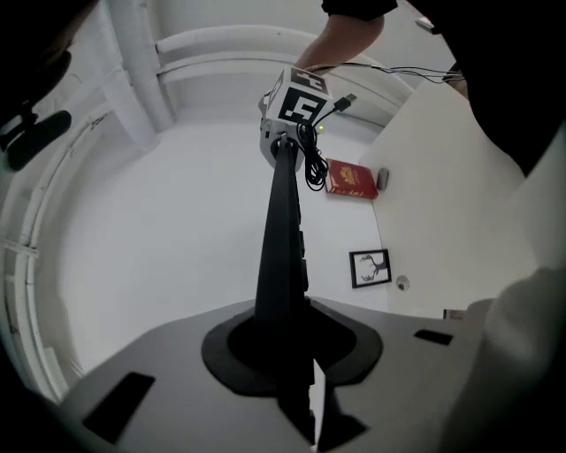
Identify the one closer to the camera: pixel (181, 151) or pixel (196, 255).
Answer:
pixel (196, 255)
Tell me if pixel (358, 194) is nearer to the camera than 0.9 meters. Write 1 for yes and 0 for no.
Answer:
1
How do pixel (210, 156) and pixel (194, 284) compare, which is closer to the camera?
Answer:
pixel (194, 284)
